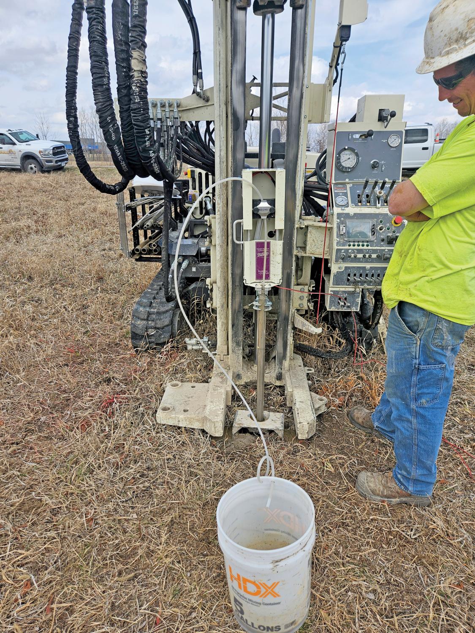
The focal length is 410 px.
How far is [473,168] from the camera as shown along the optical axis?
4.88 ft

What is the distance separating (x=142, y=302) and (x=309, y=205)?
1.70 meters

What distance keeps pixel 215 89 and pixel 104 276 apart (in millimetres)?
3356

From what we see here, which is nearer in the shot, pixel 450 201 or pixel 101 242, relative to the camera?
pixel 450 201

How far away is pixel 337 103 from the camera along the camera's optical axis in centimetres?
253

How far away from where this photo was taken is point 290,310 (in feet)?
8.89

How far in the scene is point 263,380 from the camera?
7.70ft

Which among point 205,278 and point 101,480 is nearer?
point 101,480

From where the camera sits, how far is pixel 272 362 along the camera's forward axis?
304 cm

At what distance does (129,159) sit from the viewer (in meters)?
2.48

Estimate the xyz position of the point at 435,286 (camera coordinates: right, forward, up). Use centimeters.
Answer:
(82, 170, 12)

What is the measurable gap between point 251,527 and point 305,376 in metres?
1.31

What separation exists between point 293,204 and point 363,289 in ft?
2.95

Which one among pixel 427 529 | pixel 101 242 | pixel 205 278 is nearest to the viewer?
pixel 427 529

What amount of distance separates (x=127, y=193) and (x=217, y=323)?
7.70 meters

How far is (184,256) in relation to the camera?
3.72 m

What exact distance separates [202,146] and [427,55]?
2.19 meters

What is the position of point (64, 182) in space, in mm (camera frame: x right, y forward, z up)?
(-5460, 12875, 4238)

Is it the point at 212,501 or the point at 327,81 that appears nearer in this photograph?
the point at 212,501

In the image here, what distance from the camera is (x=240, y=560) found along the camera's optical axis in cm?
133

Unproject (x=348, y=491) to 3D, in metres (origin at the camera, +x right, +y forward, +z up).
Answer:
(0.59, 2.15, -0.92)

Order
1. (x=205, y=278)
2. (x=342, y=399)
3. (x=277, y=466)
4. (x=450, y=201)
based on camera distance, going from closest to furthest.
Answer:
(x=450, y=201), (x=277, y=466), (x=342, y=399), (x=205, y=278)

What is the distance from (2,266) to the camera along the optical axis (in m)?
5.49
